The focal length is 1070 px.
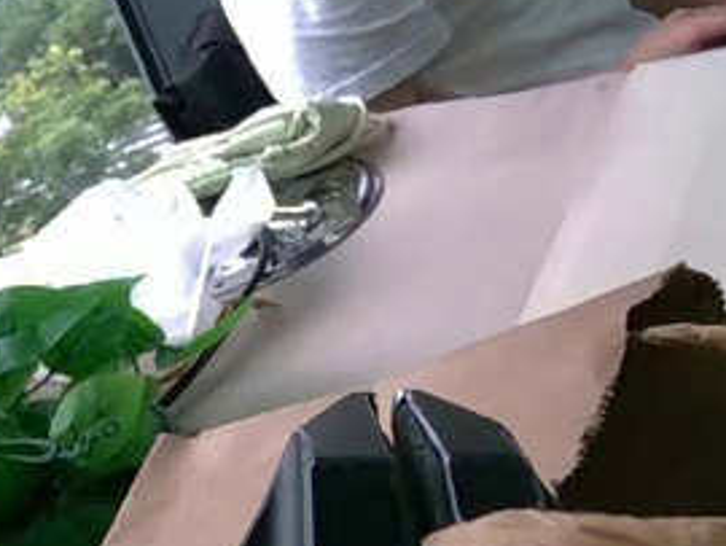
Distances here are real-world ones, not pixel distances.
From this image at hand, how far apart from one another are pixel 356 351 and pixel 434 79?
546mm

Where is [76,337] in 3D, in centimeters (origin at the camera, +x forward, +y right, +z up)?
(43.9, -12.1, -2.8)

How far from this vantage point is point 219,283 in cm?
55.0

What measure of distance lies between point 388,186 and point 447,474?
59.9 centimetres

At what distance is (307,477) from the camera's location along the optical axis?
72 millimetres

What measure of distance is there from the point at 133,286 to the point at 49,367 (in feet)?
0.319

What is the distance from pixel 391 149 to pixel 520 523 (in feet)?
2.218

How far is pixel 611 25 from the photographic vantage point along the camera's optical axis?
1028mm

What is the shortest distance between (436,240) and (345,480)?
0.505 m

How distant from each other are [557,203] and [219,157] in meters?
0.254

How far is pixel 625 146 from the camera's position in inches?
23.68

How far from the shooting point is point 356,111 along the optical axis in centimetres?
76.4

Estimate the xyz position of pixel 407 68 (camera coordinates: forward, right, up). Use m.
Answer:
(0.961, 0.038, 0.178)

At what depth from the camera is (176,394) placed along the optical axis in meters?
0.488

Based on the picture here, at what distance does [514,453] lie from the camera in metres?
0.078

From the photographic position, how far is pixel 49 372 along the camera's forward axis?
0.435 m

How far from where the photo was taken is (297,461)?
0.076 m

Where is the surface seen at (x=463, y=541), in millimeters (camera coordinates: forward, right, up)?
(65, 6, -17)
